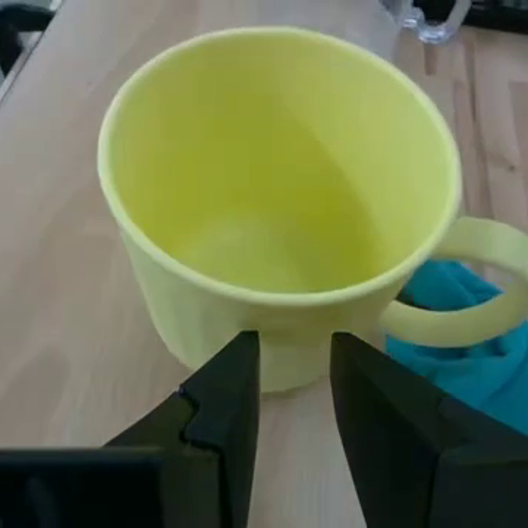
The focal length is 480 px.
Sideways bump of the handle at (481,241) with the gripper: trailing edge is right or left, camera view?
left
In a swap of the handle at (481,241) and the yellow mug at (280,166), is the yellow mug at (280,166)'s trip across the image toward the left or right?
right
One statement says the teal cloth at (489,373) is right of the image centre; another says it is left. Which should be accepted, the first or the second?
the first
